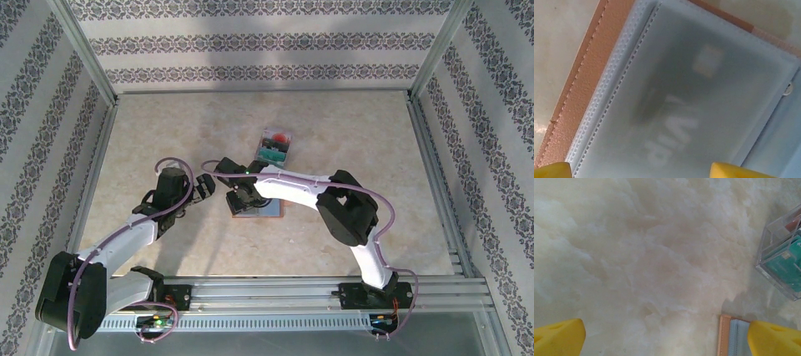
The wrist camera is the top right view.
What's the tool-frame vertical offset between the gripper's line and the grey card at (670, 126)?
Up 0.01 m.
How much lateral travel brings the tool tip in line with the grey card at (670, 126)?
Right 0.01 m.
